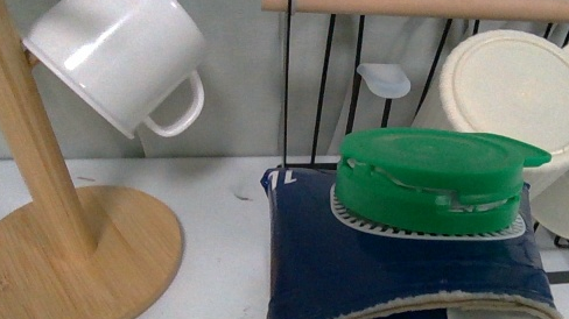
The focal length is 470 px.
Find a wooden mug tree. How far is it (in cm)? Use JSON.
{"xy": [21, 139], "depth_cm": 22.6}
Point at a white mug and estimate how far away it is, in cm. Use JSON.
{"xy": [121, 47], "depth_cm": 21.6}
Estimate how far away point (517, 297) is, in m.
0.066
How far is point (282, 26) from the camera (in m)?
0.304
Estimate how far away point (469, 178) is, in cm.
7.1
